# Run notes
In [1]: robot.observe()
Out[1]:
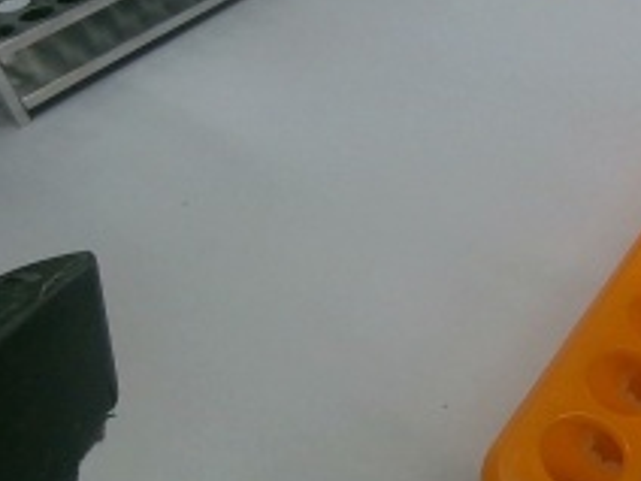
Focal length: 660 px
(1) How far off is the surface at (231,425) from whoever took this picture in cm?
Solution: Around 21.6 cm
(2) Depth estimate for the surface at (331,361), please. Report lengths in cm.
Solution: Around 22.7 cm
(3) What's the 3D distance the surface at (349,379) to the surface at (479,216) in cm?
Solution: Around 9.3 cm
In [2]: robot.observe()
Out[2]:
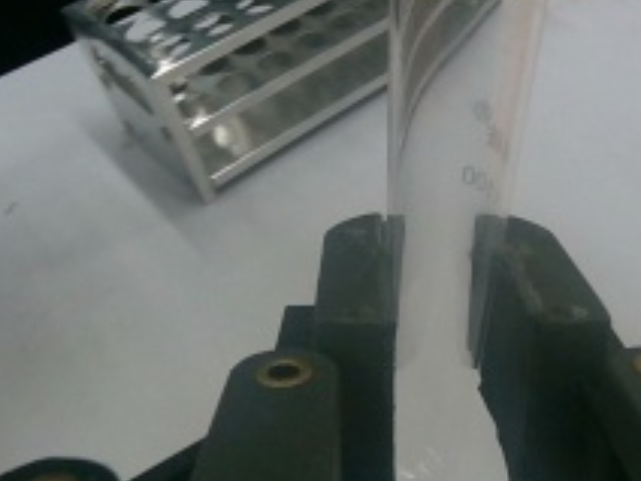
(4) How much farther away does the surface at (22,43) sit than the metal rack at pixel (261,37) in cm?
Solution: Around 19.2 cm
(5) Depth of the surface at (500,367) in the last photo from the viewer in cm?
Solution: Around 8.6 cm
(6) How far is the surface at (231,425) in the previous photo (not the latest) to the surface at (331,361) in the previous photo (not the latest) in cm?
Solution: Around 3.9 cm
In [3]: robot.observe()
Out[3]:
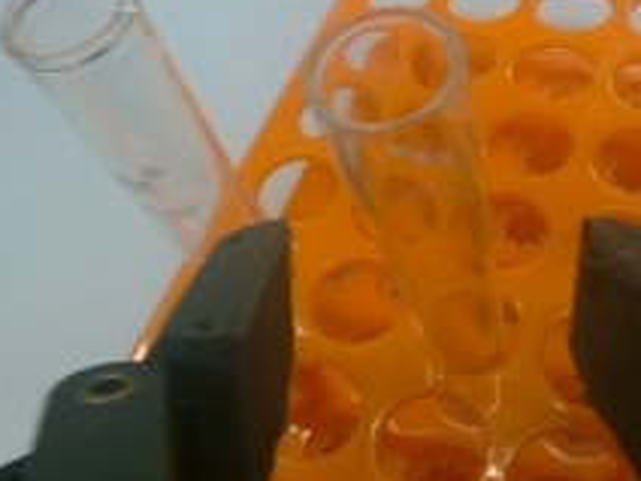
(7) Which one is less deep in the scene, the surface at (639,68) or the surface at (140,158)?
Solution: The surface at (140,158)
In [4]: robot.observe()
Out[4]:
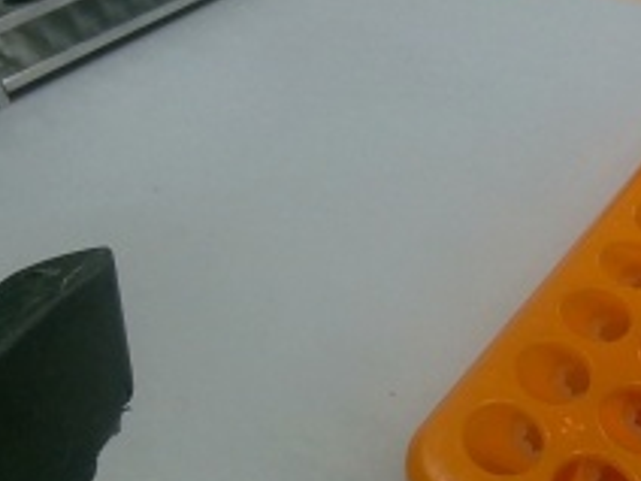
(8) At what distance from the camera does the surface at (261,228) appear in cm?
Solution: Around 28.3 cm
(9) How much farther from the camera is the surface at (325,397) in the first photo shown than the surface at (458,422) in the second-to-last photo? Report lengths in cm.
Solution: 10.6 cm
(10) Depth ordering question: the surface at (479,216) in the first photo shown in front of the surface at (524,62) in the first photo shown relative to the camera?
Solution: Yes
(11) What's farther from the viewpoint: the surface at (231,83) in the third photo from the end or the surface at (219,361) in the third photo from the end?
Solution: The surface at (231,83) in the third photo from the end
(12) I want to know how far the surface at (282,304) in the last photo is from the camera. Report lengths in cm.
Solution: Around 25.0 cm
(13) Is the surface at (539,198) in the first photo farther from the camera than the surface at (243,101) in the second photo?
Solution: No
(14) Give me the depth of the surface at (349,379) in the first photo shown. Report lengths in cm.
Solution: Around 22.0 cm
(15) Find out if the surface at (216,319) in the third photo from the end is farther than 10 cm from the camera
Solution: Yes
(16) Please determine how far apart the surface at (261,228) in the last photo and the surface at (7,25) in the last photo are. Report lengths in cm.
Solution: Around 19.5 cm
